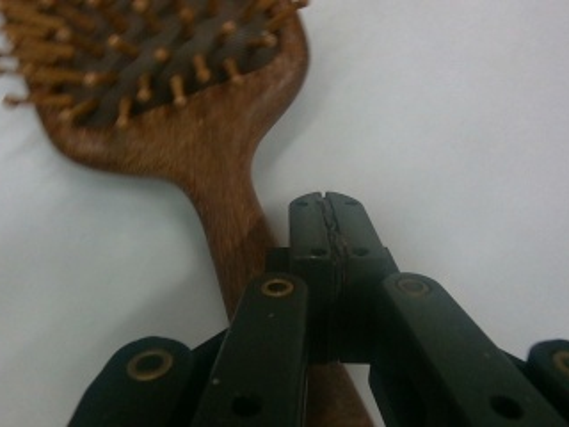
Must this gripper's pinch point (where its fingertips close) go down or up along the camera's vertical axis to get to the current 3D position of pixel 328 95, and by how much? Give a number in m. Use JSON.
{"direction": "up", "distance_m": 0.041}

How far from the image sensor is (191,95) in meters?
0.094

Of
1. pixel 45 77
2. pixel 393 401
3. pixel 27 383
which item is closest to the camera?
pixel 393 401

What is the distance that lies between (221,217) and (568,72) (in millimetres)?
128

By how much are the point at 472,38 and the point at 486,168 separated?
0.046 meters

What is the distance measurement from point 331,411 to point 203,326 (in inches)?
2.07

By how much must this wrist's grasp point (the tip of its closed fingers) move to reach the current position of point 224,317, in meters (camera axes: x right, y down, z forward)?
(-0.029, 0.030, 0.007)

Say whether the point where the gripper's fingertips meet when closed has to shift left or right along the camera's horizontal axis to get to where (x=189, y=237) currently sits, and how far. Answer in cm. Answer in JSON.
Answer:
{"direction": "left", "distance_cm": 4.0}

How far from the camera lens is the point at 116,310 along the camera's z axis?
11.8cm

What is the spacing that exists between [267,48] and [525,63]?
0.307 ft

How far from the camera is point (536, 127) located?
5.00 inches

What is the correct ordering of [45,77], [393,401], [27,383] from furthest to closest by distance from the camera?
[27,383], [45,77], [393,401]

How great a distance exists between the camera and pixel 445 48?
130mm

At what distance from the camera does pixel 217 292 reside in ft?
0.391

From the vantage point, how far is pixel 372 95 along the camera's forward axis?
5.04 inches

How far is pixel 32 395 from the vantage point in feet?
0.376

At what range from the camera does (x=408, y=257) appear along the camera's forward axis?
0.121 m

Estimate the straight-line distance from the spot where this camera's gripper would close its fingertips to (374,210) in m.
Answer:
0.022

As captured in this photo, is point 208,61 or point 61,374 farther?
point 61,374

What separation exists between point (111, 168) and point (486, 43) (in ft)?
0.415

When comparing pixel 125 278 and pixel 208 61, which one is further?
pixel 125 278

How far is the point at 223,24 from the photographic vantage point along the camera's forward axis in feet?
0.310

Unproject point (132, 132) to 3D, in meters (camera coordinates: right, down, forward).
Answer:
(-0.037, -0.020, 0.094)

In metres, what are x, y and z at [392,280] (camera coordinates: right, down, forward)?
(0.021, 0.013, 0.074)

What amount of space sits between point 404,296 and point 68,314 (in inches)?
3.99

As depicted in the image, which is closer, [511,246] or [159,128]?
[159,128]

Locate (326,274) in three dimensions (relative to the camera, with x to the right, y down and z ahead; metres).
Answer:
(0.008, 0.012, 0.077)
